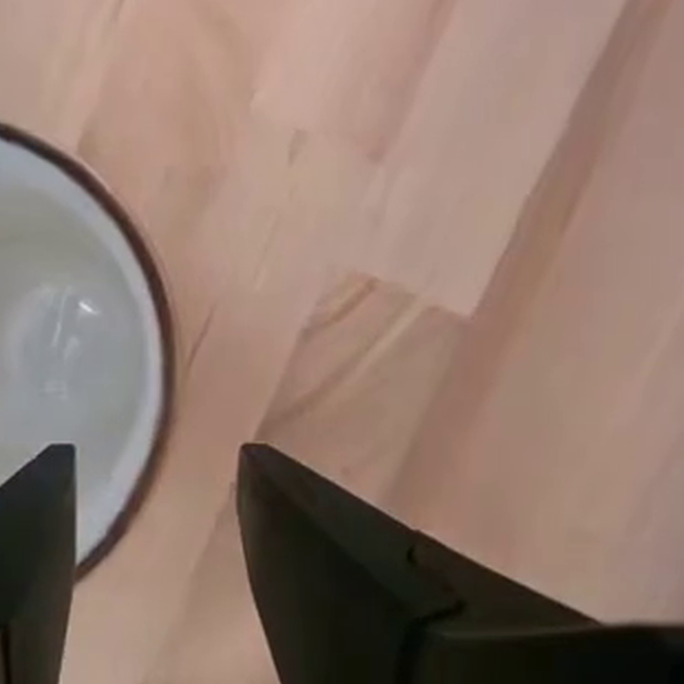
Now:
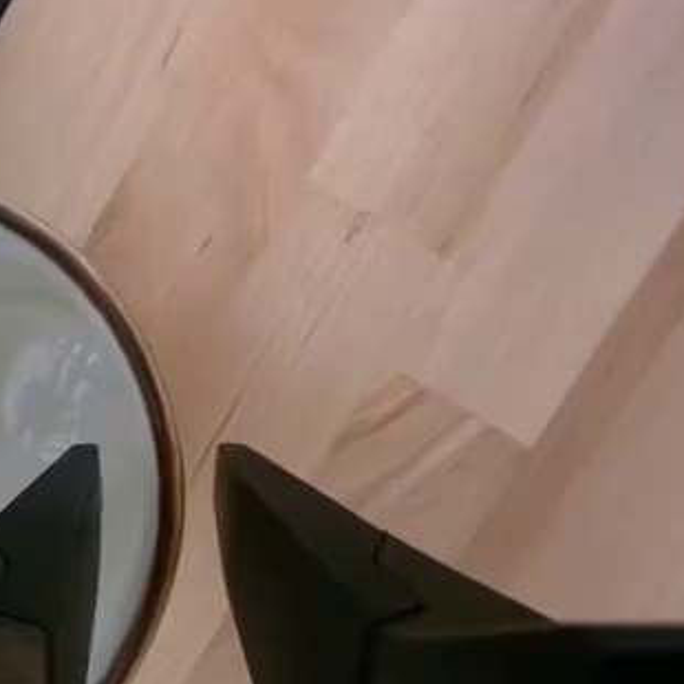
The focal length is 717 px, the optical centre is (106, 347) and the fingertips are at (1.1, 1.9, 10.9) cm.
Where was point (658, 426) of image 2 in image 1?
[575, 289]
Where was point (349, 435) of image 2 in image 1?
[313, 327]
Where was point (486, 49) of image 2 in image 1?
out of view
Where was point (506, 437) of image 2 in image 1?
[447, 313]
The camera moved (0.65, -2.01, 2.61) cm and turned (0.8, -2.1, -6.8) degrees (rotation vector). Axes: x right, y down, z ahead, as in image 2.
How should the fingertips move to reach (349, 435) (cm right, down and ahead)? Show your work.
Same point in image 1: (313, 327)
Lens distortion: small
With the camera's turn undone = (313, 327) rotated by (-0.8, 2.1, 6.8) degrees = (342, 363)
Shift in y = 363 - 435 = -72 px
Pixels from centre = 363 - 347 = 16 px
Depth = (focal length × move down - pixels from centre × move ahead) / shift = (717 × (-2.01) - 16 × 2.61) / (-72) = (-1441.17 - 41.76) / (-72) = -1482.93 / (-72) = 20.6 cm
Right of the camera = (x - centre x) × depth / focal length = (349 - 106) × 20.6 / 717 = 7.0 cm
Down from the camera = (y - centre y) × depth / focal length = (435 - 347) × 20.6 / 717 = 2.5 cm
From the fingertips = (right, down, depth) - fingertips = (7.0, 2.5, 20.6) - (1.1, 1.9, 10.9) = (5.9, 0.6, 9.7) cm
Between the fingers? no
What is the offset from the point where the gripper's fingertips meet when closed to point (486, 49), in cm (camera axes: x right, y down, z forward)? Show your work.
Same point in image 1: out of view, so can't triangulate
Depth ≈ 20.8 cm
Right of the camera ≈ 11.2 cm
Down from the camera ≈ -8.8 cm
From the fingertips = (right, down, depth) - fingertips = (11.2, -8.8, 20.8) - (1.1, 1.9, 10.9) = (10.1, -10.7, 9.9) cm
Between the fingers? no
